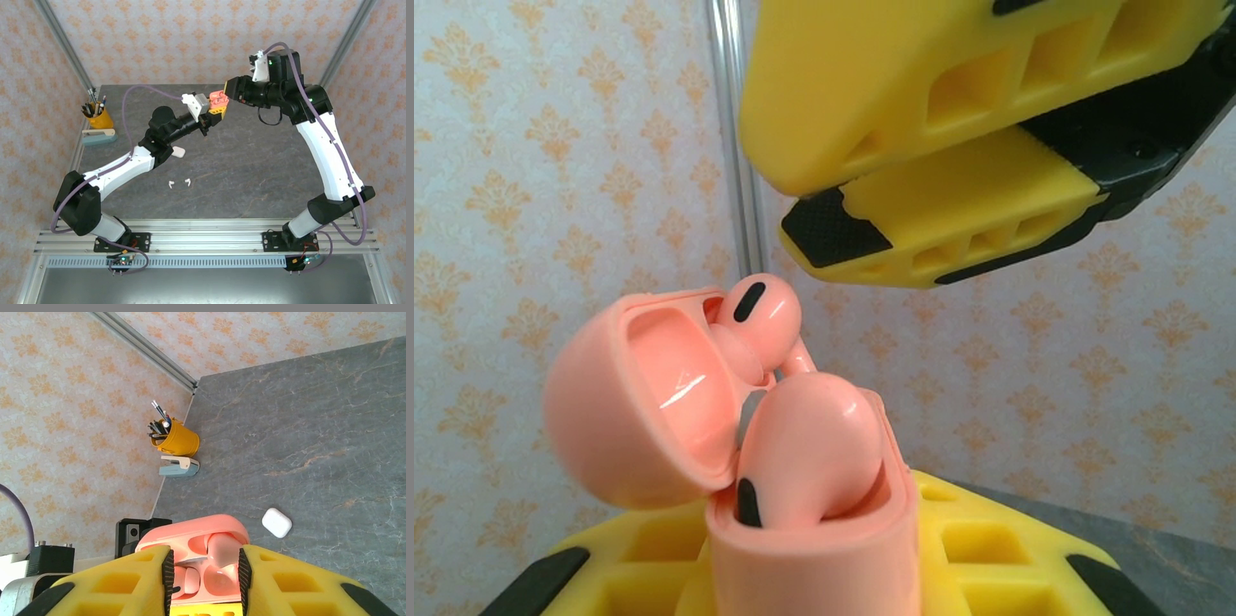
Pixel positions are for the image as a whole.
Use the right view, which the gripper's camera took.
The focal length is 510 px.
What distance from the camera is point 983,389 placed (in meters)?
0.675

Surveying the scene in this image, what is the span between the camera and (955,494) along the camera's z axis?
0.074 m

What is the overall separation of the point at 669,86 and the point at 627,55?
6.5 centimetres

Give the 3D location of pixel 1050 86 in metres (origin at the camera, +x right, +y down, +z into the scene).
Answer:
(0.031, -0.030, 0.068)

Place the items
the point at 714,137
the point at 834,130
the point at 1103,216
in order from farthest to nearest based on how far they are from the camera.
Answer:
the point at 714,137, the point at 1103,216, the point at 834,130

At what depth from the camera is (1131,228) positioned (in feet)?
1.761

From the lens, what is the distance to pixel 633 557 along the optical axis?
0.062m

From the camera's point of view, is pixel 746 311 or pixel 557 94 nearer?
pixel 746 311

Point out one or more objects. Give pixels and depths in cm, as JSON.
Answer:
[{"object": "salmon-pink charging case", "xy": [798, 539], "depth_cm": 4.4}]

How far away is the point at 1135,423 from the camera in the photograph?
592 millimetres

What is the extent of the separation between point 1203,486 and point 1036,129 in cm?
65.9

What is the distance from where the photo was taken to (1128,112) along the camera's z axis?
107 mm

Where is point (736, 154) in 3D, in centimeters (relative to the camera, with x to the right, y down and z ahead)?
(-11.8, -22.3, 72.6)

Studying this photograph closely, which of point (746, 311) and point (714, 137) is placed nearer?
point (746, 311)

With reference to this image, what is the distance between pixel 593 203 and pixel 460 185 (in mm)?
135

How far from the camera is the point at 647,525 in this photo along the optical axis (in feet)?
0.215

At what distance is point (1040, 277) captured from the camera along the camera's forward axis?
23.52 inches
